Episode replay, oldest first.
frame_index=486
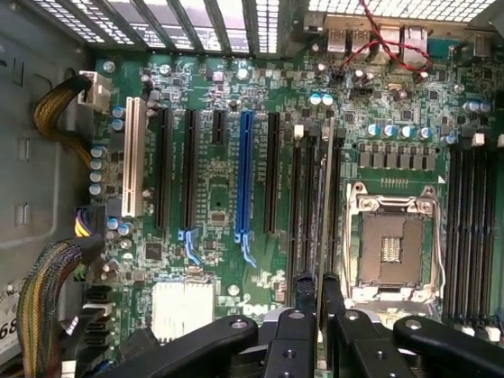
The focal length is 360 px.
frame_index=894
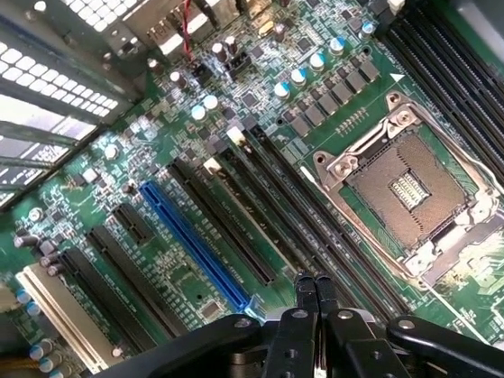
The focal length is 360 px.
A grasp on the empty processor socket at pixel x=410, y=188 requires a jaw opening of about 58 mm.
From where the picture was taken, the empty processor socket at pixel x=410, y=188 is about 209 mm away.
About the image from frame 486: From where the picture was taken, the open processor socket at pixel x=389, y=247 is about 278 mm away.
